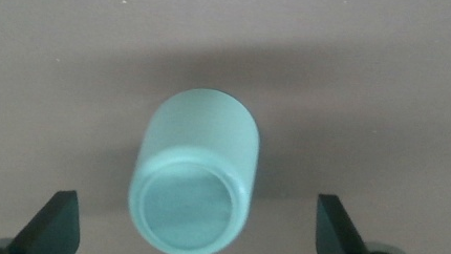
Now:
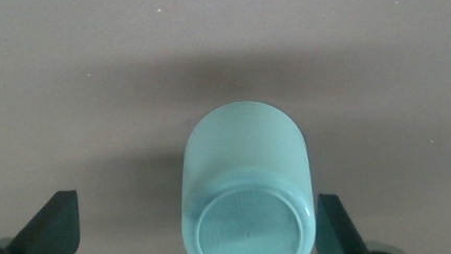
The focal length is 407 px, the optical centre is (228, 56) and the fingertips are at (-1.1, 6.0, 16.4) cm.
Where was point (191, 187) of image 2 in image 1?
[140, 165]
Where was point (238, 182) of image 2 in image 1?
[179, 160]
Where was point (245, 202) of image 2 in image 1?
[185, 178]
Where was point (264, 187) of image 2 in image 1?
[203, 165]
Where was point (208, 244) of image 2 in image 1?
[151, 214]
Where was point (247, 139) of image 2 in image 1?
[195, 122]
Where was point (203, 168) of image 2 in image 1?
[153, 148]
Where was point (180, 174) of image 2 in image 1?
[137, 154]
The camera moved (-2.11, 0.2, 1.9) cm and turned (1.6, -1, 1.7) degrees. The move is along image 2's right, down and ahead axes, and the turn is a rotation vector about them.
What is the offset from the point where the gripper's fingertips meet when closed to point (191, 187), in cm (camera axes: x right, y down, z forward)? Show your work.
Match in image 1: (140, 165)
Lens distortion: small
Without the rotation = (140, 165) rotated by (-1.6, 1, -1.7) degrees = (150, 179)
Parallax in x = 150 - 191 = -41 px
Pixels from centre = 150 - 228 = -78 px
Depth = (focal length * move right - pixels from centre * move ahead) / parallax = (407 * (-2.11) - (-78) * 1.9) / (-41) = (-858.77 - (-148.2)) / (-41) = -710.57 / (-41) = 17.3 cm
Right of the camera = (x - centre x) * depth / focal length = (191 - 228) * 17.3 / 407 = -1.6 cm
Down from the camera = (y - centre y) * depth / focal length = (187 - 56) * 17.3 / 407 = 5.6 cm
From the fingertips = (right, down, depth) - fingertips = (-1.6, 5.6, 17.3) - (-1.1, 6.0, 16.4) = (-0.5, -0.4, 0.9) cm
Between the fingers? maybe
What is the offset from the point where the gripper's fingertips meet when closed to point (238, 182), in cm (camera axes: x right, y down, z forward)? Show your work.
Match in image 1: (179, 160)
Lens distortion: small
Without the rotation = (179, 160) rotated by (-1.6, 1, -1.7) degrees = (189, 173)
Parallax in x = 189 - 238 = -49 px
Pixels from centre = 189 - 228 = -39 px
Depth = (focal length * move right - pixels from centre * move ahead) / parallax = (407 * (-2.11) - (-39) * 1.9) / (-49) = (-858.77 - (-74.1)) / (-49) = -784.67 / (-49) = 16.0 cm
Right of the camera = (x - centre x) * depth / focal length = (238 - 228) * 16.0 / 407 = 0.4 cm
Down from the camera = (y - centre y) * depth / focal length = (182 - 56) * 16.0 / 407 = 5.0 cm
From the fingertips = (right, down, depth) - fingertips = (0.4, 5.0, 16.0) - (-1.1, 6.0, 16.4) = (1.5, -1.0, -0.4) cm
Between the fingers? maybe
